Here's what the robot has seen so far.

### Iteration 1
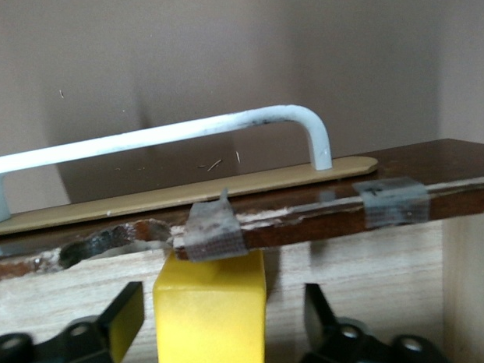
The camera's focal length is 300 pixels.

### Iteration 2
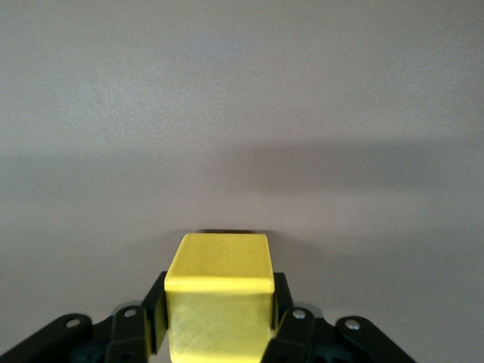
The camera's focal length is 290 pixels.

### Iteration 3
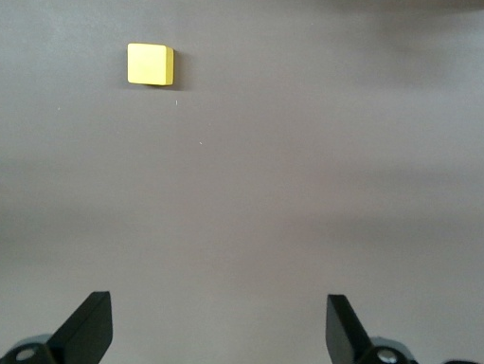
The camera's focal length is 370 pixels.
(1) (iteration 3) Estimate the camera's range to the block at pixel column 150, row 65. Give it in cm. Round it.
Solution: 46 cm
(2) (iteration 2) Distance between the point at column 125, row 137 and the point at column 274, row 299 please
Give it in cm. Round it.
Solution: 13 cm
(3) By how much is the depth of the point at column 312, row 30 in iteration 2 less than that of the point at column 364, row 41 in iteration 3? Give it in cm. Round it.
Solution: 33 cm
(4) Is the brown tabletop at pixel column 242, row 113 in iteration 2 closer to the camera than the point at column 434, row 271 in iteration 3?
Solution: yes
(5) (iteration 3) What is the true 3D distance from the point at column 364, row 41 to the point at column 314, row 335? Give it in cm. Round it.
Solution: 48 cm
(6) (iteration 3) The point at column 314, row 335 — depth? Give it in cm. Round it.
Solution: 63 cm
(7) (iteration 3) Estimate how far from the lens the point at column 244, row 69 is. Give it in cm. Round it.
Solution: 51 cm
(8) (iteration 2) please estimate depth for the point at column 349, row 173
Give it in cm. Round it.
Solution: 18 cm
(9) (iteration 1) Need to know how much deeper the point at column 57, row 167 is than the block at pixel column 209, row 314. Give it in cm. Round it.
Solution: 16 cm
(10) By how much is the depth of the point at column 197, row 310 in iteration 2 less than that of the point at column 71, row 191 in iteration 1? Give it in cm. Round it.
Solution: 17 cm
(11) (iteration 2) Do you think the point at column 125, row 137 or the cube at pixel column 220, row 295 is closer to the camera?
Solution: the cube at pixel column 220, row 295
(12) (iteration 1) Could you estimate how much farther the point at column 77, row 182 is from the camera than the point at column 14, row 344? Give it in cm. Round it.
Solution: 20 cm
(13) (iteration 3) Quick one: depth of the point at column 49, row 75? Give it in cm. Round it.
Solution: 52 cm
